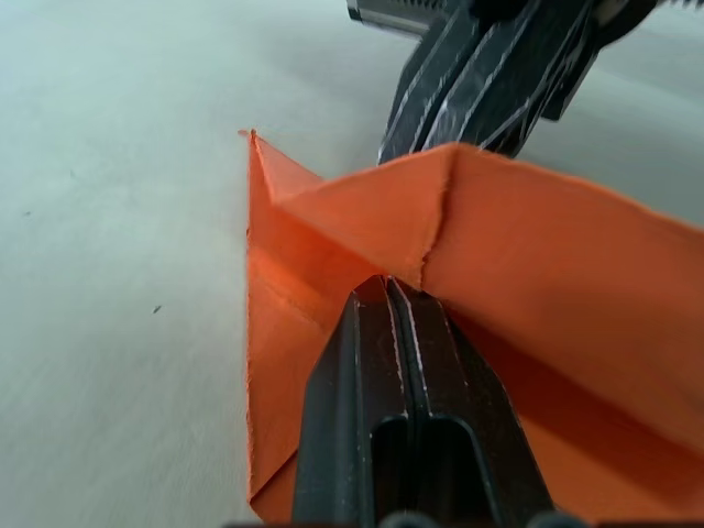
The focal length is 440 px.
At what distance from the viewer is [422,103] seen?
9.2cm

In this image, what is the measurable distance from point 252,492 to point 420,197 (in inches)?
2.47

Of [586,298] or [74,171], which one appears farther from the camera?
[74,171]

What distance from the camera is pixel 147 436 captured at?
0.088m

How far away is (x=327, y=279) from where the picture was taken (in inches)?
4.15

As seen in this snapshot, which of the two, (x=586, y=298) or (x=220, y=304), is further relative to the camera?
(x=220, y=304)

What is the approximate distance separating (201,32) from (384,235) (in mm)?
151

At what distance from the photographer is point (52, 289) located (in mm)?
106

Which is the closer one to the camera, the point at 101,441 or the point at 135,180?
the point at 101,441

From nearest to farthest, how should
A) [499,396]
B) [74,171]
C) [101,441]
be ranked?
[499,396]
[101,441]
[74,171]

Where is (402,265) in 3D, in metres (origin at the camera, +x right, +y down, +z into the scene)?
(0.010, 0.001, 0.086)

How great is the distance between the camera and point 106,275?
0.110m

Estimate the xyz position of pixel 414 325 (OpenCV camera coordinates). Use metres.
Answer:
(0.010, 0.010, 0.071)

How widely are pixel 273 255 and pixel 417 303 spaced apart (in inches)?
1.86

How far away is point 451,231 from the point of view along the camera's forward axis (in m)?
0.070

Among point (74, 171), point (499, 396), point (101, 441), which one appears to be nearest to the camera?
point (499, 396)

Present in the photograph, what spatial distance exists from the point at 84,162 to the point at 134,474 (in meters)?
0.095

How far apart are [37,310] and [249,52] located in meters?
0.127

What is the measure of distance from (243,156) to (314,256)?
51 mm

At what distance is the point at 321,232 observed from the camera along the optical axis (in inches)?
4.28

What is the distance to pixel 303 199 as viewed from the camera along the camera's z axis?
0.101 metres

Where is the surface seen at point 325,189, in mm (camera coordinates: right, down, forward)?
(-6, -15, 90)

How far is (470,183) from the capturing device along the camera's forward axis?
6.3 cm
